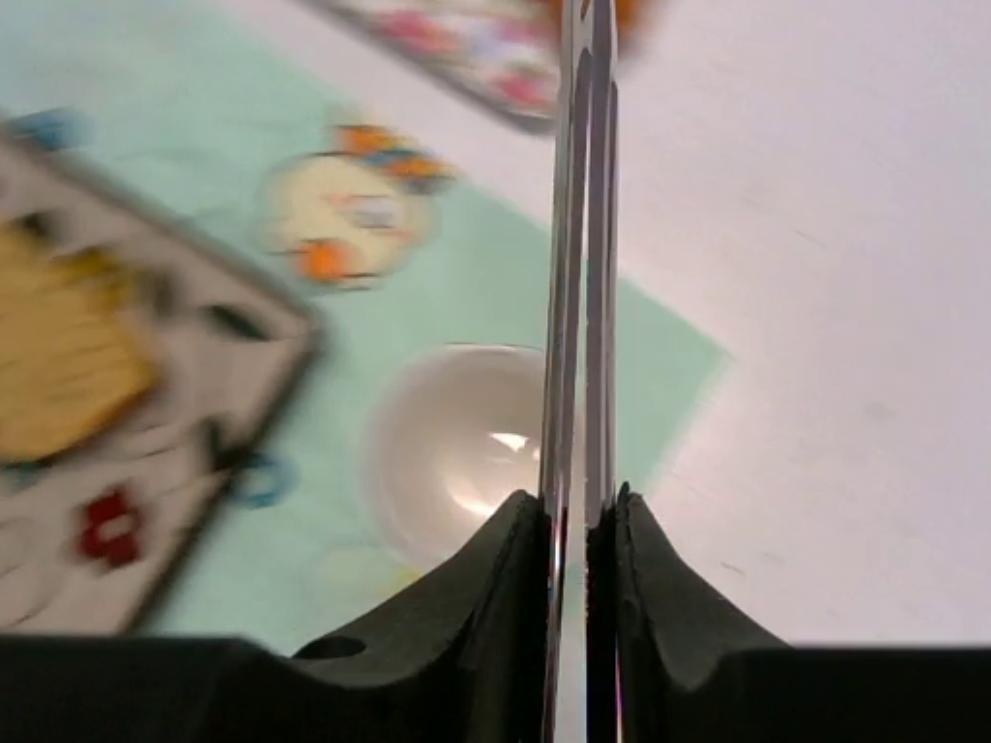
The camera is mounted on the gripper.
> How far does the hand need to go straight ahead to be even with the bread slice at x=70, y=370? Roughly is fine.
About 5 inches.
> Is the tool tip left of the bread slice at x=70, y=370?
No.
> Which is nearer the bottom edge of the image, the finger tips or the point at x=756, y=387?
The finger tips.
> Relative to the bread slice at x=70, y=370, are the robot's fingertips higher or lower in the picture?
Lower.
